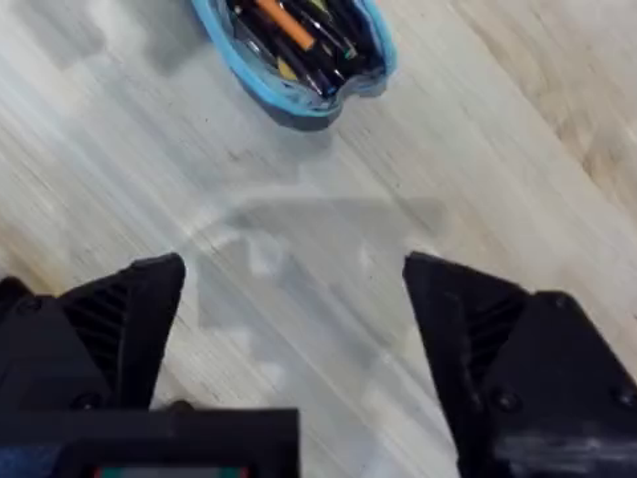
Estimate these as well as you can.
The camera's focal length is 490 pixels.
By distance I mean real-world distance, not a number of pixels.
> Pixel <140, 217> and pixel <409, 250>: distance?
0.225 metres.
> Pixel <262, 173> and pixel <224, 142>: distance?
0.039 metres.
> Pixel <202, 166> and pixel <504, 230>: distance?
0.259 metres.
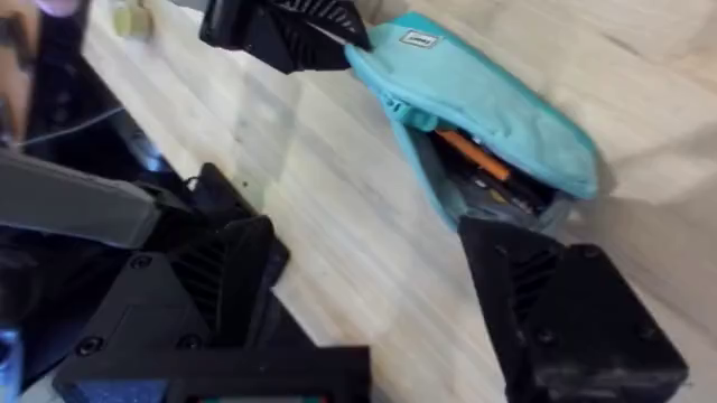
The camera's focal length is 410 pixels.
> Pixel <34, 112> and pixel <420, 58>: distance?
1.317 metres.
> Pixel <264, 106> and pixel <59, 116>: distance?
1.078 metres.
> Pixel <651, 31> and pixel <657, 94>: distance?
0.045 metres.
